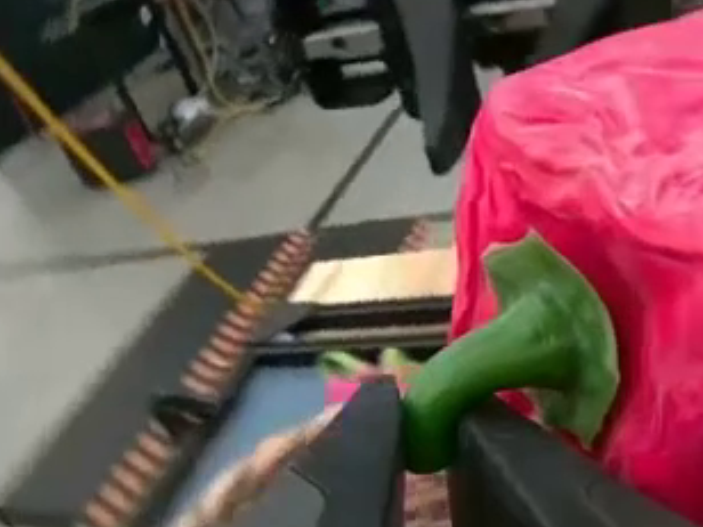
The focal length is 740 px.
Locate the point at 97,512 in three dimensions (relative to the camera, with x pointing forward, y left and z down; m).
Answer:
(1.930, 0.676, 0.660)

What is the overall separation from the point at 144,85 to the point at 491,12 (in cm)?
425.8

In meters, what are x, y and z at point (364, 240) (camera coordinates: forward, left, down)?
(2.700, -0.045, -0.082)

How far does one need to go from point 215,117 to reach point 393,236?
84.62 inches

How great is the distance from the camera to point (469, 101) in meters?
0.240

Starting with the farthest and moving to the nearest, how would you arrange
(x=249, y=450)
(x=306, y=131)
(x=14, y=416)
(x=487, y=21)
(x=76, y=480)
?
(x=306, y=131), (x=14, y=416), (x=76, y=480), (x=249, y=450), (x=487, y=21)

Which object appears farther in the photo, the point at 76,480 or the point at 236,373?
the point at 76,480

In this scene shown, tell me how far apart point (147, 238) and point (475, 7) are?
337.4cm

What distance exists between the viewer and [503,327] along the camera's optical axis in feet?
0.308

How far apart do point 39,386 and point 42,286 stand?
0.940 metres

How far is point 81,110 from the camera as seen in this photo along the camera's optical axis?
13.447 feet

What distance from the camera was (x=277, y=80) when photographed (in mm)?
4455

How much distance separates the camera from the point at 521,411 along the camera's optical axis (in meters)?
0.097

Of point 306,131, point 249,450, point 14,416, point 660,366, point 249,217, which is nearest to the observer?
point 660,366

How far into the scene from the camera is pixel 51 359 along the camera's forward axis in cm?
278.5

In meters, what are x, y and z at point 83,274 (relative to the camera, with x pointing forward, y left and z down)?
(3.392, 1.235, 0.053)

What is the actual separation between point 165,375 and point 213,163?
189.0 centimetres

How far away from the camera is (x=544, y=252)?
0.094 meters

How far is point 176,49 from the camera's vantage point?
4246 millimetres

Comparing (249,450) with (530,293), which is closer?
(530,293)

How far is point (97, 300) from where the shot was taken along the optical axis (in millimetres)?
3104

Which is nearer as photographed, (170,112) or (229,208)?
(229,208)

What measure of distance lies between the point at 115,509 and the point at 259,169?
2.137 m
